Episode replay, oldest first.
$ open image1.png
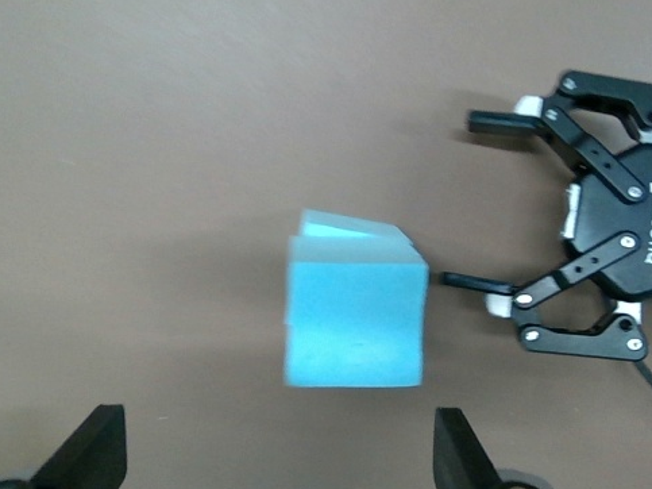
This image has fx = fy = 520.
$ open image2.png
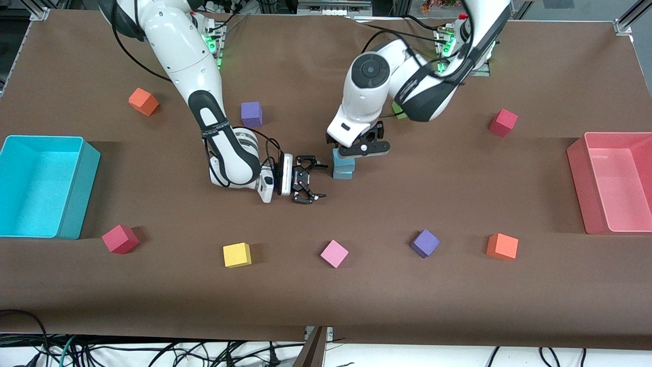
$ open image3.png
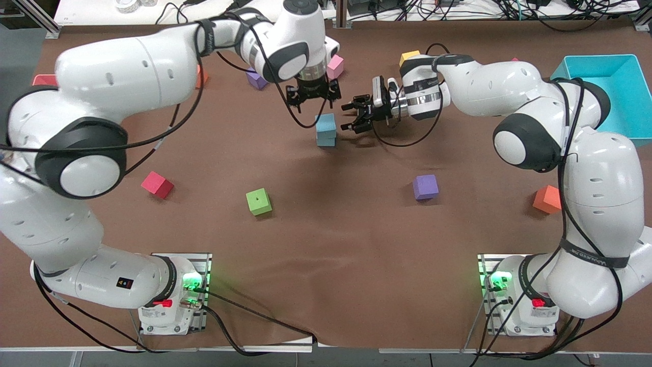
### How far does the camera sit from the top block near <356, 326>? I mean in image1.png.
226 mm

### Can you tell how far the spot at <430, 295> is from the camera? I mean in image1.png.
350 mm

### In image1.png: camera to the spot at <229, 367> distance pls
356 mm

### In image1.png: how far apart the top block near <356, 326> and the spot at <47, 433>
263 mm

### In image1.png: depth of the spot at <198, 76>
312 mm

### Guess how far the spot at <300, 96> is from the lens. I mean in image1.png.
318 mm

